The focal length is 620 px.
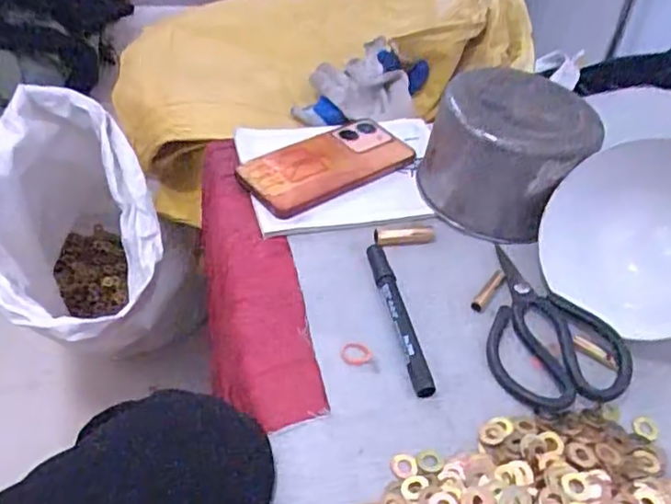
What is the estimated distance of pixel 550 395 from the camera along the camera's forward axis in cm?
40.9

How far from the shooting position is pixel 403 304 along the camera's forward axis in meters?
0.45

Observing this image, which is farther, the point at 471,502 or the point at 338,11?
the point at 338,11

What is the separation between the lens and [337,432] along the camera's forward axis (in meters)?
0.38

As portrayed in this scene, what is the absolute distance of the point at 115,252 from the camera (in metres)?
1.00

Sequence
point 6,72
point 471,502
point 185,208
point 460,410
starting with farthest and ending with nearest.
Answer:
point 6,72, point 185,208, point 460,410, point 471,502

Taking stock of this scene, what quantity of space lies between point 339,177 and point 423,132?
0.11m

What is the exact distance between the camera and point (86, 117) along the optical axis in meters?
0.69

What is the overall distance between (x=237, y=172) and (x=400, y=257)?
0.512ft

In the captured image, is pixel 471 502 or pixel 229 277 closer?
pixel 471 502

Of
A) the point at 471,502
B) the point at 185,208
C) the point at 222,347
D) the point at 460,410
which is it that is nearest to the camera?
the point at 471,502

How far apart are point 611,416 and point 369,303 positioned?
178 mm

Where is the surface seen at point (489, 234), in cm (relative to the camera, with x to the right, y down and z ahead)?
(12.9, -1.4, 51.6)

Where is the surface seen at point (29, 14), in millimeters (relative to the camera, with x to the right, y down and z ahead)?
(-493, -383, 994)

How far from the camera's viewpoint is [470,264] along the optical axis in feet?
1.62

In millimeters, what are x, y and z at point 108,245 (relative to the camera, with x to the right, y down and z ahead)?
(-372, -11, 1008)

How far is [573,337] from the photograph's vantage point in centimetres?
44.2

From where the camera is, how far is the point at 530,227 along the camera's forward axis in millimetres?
500

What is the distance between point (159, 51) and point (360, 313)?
0.57 meters

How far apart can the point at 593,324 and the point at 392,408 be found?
165mm

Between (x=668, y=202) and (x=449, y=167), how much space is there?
16.5cm

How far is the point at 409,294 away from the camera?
0.46 meters

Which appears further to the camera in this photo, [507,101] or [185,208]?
[185,208]
